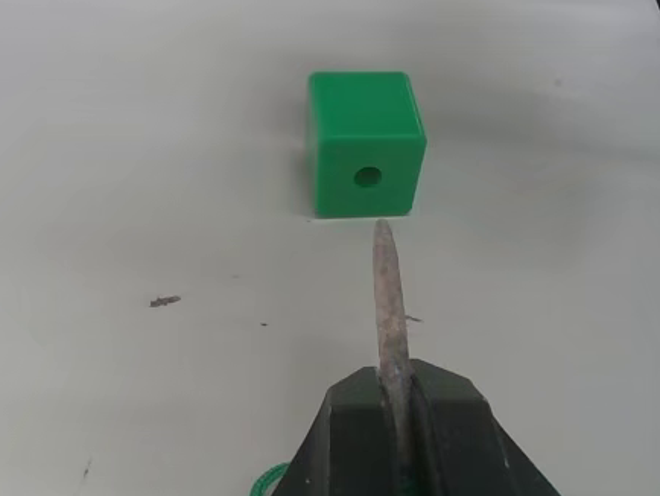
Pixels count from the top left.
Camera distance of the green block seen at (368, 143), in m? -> 0.151 meters.
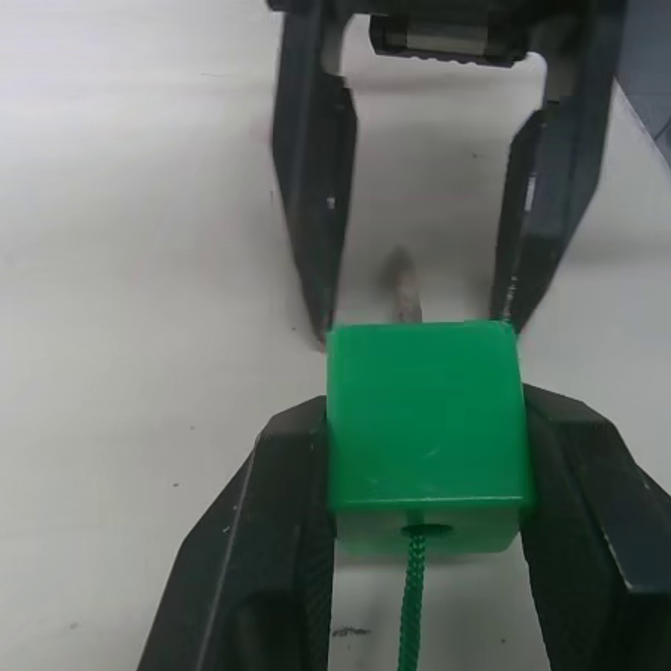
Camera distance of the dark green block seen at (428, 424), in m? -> 0.082 meters.
